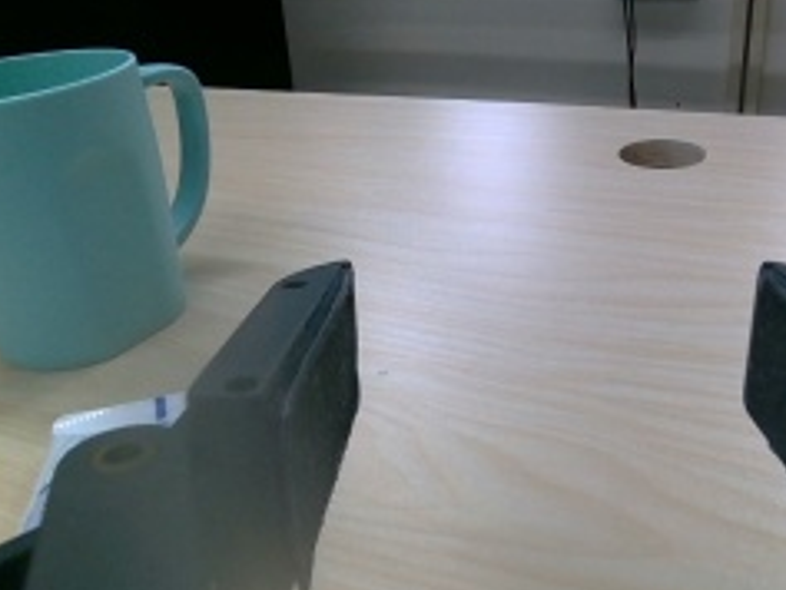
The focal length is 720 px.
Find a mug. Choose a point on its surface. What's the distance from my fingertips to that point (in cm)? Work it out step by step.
Where the fingertips would meet: at (546, 309), depth ≈ 11.2 cm
Mug: at (8, 140), depth ≈ 21.8 cm
Forward = object depth - fingertip depth = 21.8 - 11.2 = 10.6 cm
Right of the fingertips ≈ -15.6 cm
Down from the fingertips ≈ -4.5 cm
Straight-line distance = sqrt(forward^2 + right^2 + down^2) = sqrt(10.6^2 + (-15.6)^2 + (-4.5)^2) = 19.4 cm
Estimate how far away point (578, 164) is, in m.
0.411
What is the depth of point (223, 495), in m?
0.069
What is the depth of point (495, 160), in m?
0.429
